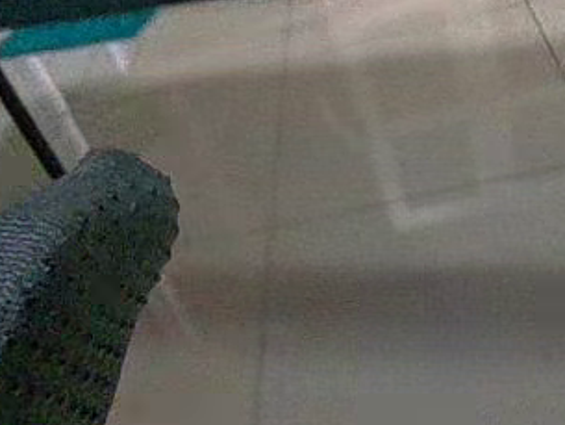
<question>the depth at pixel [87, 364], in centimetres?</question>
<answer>Around 8.2cm</answer>
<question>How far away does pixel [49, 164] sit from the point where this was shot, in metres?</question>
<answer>Around 1.368m</answer>
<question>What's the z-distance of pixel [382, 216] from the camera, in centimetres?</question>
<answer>Around 111.7cm</answer>
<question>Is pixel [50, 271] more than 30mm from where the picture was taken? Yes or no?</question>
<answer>Yes</answer>
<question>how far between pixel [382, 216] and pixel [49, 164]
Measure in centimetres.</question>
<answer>Around 61.8cm</answer>
